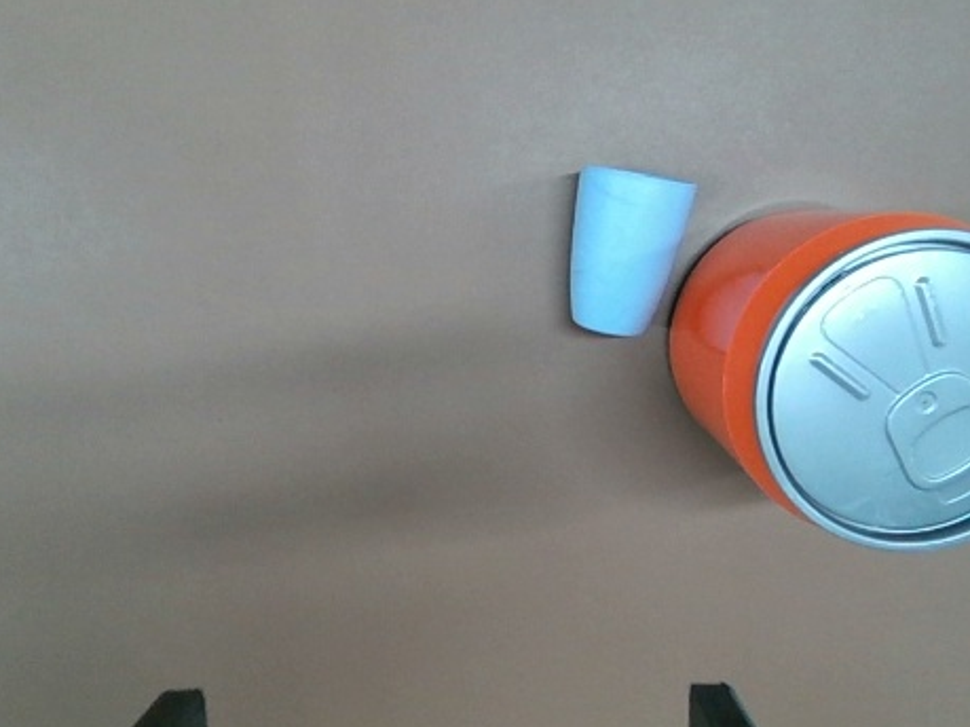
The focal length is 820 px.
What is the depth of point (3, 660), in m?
0.680
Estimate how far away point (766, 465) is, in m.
0.437
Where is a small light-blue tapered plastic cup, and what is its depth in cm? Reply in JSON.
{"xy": [632, 216], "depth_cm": 52.8}
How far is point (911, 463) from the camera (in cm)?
42.4
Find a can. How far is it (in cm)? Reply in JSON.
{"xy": [886, 364], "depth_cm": 41.3}
